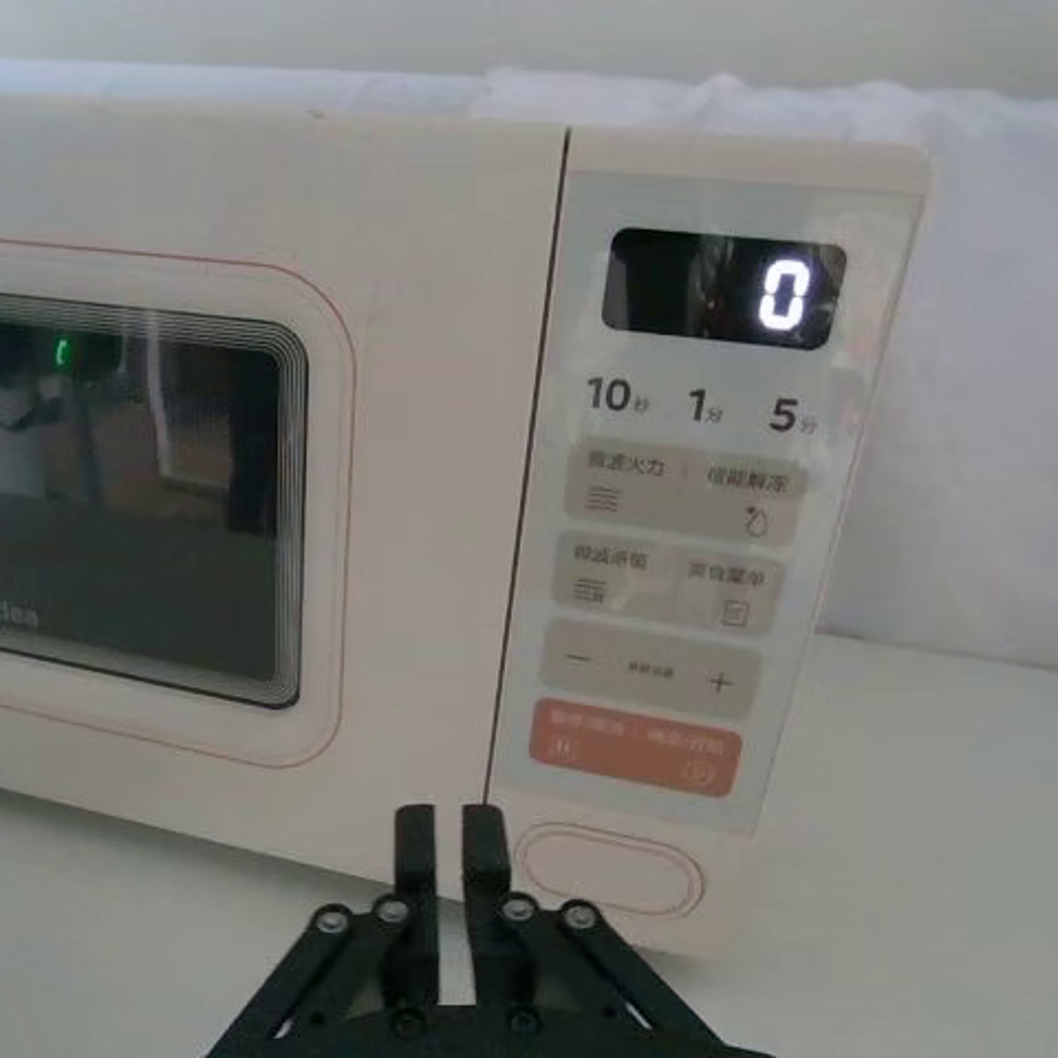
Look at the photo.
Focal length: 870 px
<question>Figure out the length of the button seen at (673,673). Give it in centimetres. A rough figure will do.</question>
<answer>6 cm.</answer>
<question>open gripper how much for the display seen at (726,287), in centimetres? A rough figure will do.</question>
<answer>2 cm.</answer>
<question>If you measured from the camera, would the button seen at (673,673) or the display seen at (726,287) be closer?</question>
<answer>The display.</answer>
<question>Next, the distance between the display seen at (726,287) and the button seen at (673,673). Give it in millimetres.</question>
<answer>103 mm.</answer>
